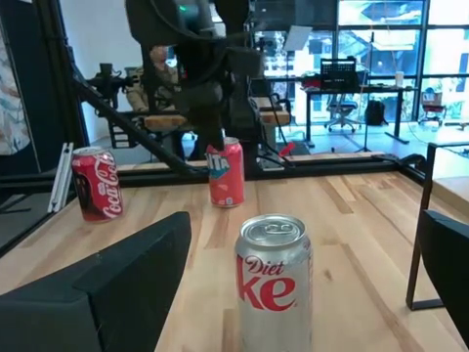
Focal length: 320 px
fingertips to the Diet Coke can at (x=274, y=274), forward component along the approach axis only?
Around 96 millimeters forward.
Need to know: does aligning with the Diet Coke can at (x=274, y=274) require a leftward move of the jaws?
Yes.
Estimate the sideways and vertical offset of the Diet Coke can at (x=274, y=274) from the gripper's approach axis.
Shift 16 millimeters left and 93 millimeters down.
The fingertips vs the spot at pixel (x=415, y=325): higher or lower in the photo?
The fingertips are higher in the photo.
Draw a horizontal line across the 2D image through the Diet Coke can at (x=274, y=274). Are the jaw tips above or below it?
In the 2D image, the jaw tips are above the Diet Coke can at (x=274, y=274).
